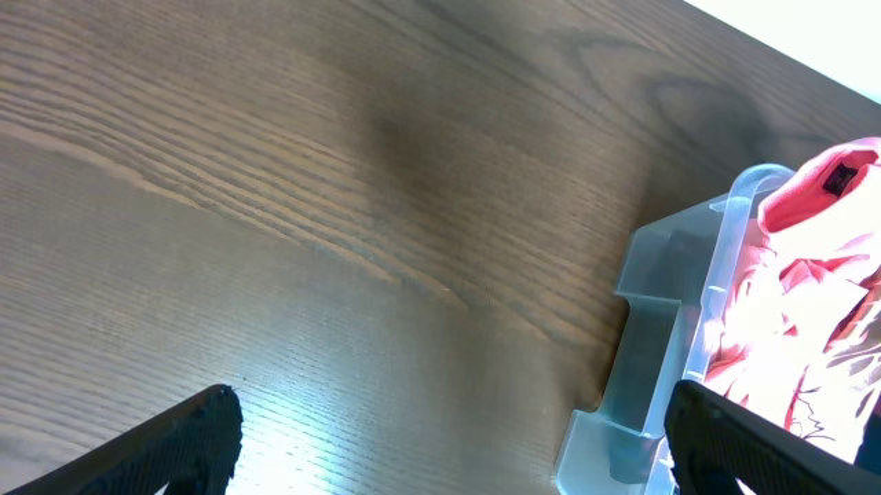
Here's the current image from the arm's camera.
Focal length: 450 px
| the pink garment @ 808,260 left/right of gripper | right |
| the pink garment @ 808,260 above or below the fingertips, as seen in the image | above |
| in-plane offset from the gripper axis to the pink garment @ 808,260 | 8.2 in to the right, 1.7 in down |
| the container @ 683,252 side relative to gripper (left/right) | right |
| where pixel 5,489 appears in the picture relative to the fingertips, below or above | below |
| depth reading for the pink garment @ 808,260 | 9.9 in |
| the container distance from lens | 12.7 in |
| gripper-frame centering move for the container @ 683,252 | 6.9 in to the right, 2.8 in down |
